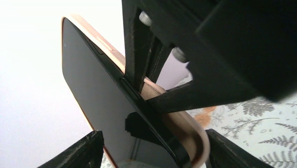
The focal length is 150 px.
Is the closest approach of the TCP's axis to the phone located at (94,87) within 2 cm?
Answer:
no
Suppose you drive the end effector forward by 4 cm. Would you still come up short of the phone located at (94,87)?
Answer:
no
